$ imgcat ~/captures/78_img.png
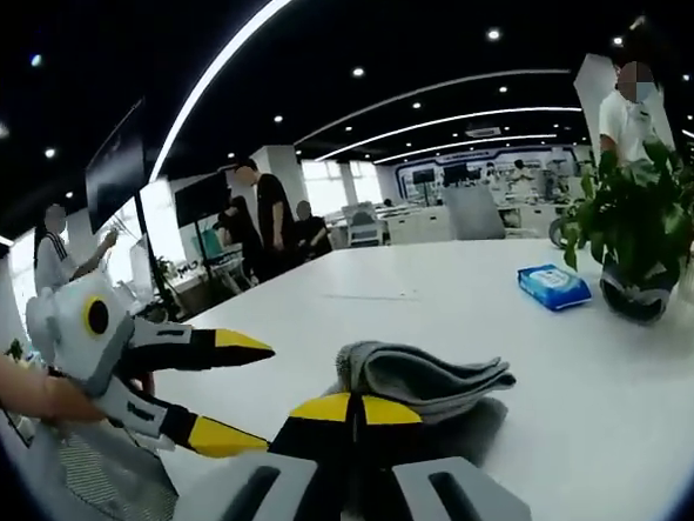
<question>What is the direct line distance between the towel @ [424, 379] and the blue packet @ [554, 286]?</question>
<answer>In the real scene, the towel @ [424, 379] and the blue packet @ [554, 286] are separated by 16.3 inches, point to point.</answer>
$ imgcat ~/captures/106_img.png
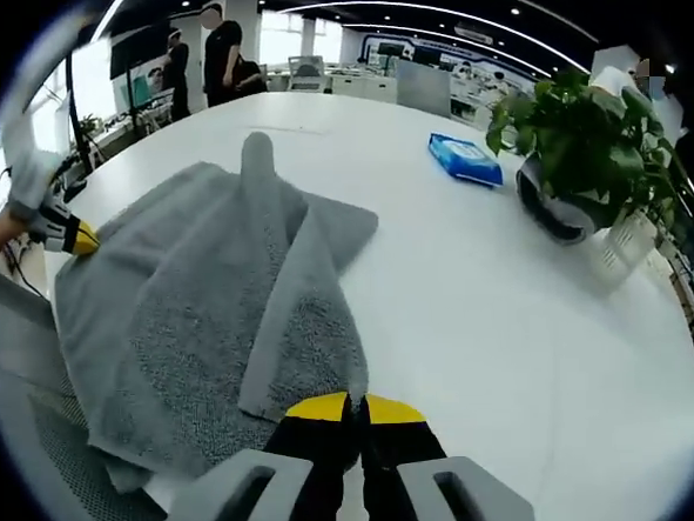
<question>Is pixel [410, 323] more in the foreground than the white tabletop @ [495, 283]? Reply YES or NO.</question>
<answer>YES</answer>
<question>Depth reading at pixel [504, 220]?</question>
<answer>Pixel [504, 220] appears at a camera distance of 12.1 inches.</answer>
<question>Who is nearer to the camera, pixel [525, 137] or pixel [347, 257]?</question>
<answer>Weighing pixel [525, 137] against pixel [347, 257] for camera distance, the nearer is pixel [347, 257].</answer>
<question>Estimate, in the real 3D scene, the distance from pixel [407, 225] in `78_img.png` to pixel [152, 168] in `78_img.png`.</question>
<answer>The actual distance between pixel [407, 225] in `78_img.png` and pixel [152, 168] in `78_img.png` is close to 153.5 inches.</answer>
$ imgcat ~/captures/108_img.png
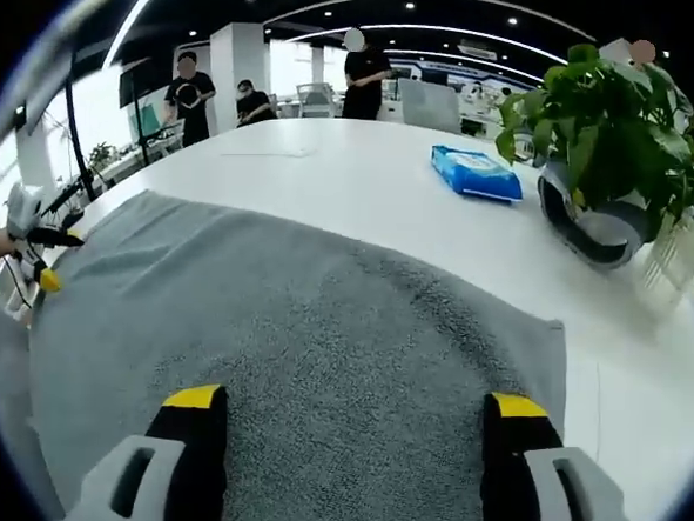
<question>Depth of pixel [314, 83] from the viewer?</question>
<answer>Pixel [314, 83] lies at roughly 86.4 inches from the camera.</answer>
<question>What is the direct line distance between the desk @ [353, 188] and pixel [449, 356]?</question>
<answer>distance from the desk @ [353, 188] to pixel [449, 356] is roughly 9.4 inches</answer>
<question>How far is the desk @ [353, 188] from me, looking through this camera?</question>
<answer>The camera sees the desk @ [353, 188] at a depth of 12.0 inches.</answer>
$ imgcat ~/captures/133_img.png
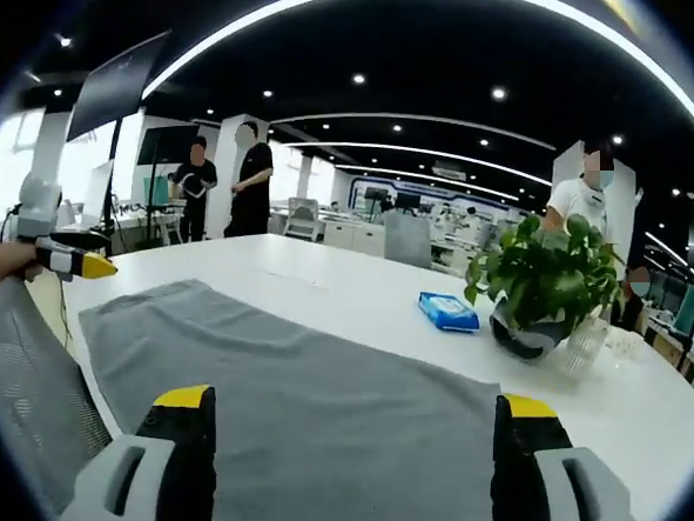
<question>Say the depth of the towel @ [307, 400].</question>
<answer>The towel @ [307, 400] has a depth from the camera of 9.9 inches.</answer>
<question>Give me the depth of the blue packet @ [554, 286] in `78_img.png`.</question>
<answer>Along the camera's viewing axis, the blue packet @ [554, 286] in `78_img.png` is 13.8 inches out.</answer>
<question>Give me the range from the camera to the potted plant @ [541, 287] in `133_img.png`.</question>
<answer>The estimated depth of the potted plant @ [541, 287] in `133_img.png` from the camera is 13.4 inches.</answer>
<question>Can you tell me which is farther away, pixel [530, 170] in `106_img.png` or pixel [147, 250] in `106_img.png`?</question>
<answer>Between pixel [530, 170] in `106_img.png` and pixel [147, 250] in `106_img.png`, the more distant from the lens is pixel [530, 170] in `106_img.png`.</answer>
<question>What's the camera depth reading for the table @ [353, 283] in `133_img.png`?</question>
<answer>From the lens, the table @ [353, 283] in `133_img.png` is about 29.3 inches away.</answer>
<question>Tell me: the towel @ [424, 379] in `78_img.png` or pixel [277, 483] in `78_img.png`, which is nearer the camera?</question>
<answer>For the towel @ [424, 379] in `78_img.png` versus pixel [277, 483] in `78_img.png`, closer to the camera is pixel [277, 483] in `78_img.png`.</answer>
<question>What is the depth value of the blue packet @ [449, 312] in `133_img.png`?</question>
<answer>The blue packet @ [449, 312] in `133_img.png` is at a depth of 20.2 inches.</answer>
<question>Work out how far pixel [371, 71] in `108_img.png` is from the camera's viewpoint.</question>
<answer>Measured from the camera, pixel [371, 71] in `108_img.png` is 73.3 inches away.</answer>
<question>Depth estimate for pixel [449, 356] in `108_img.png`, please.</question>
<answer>The distance between the camera and pixel [449, 356] in `108_img.png` comes out to 4.8 inches.</answer>
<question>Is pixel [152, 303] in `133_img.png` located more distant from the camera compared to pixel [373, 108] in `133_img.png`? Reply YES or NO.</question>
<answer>NO</answer>
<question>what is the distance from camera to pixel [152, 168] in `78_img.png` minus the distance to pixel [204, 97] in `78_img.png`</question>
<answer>The distance from the camera to pixel [152, 168] in `78_img.png` exceeds that to pixel [204, 97] in `78_img.png` by 24.5 inches.</answer>
